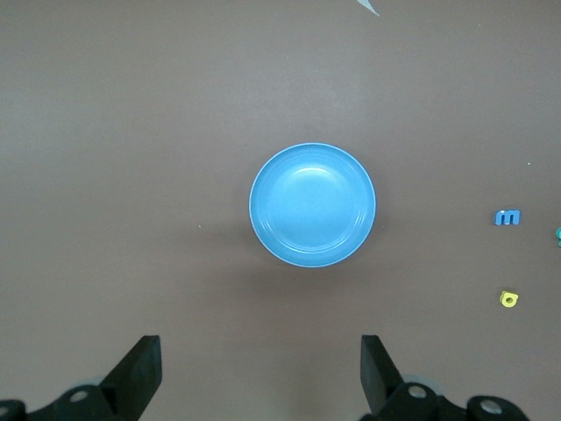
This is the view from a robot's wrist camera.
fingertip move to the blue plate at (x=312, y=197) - right: 0.057 m, up: 0.055 m, forward: 0.389 m
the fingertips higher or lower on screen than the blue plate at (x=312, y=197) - lower
